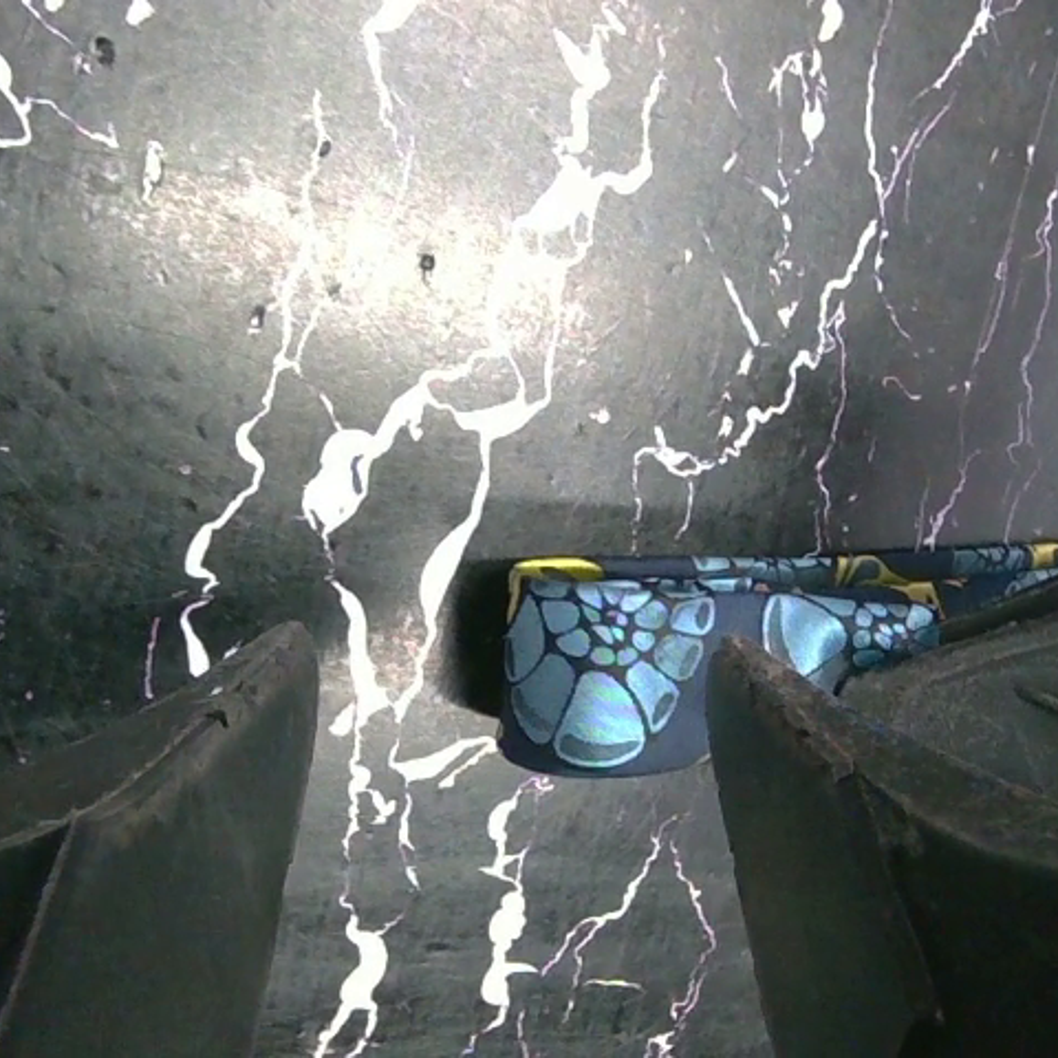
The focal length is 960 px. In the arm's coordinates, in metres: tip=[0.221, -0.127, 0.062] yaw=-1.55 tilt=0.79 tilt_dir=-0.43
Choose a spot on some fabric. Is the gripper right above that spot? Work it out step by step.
Fabric: at (620, 622)
Going straight down, the gripper lands at: (410, 583)
Gap right in the picture ≈ 0.029 m
Gap up in the picture ≈ -0.002 m
Picture right, in the arm's axes = (cos(yaw), sin(yaw)) = (cos(-1.55), sin(-1.55)) = (0.021, -1.000)
Picture up, in the arm's axes = (-sin(yaw), cos(yaw)) = (1.000, 0.021)
Move = gap right × picture right + gap up × picture up = 0.029 × (0.021, -1.000) + (-0.002) × (1.000, 0.021) = (-0.001, -0.029) m
Goal = tip + move = (0.221, -0.127) + (-0.001, -0.029) = (0.220, -0.156) m
Distance to move = √((-0.001)² + (-0.029)²) = 0.029 m
Lined up (within 0.02 m)? 0.029 ≥ 0.02, so no
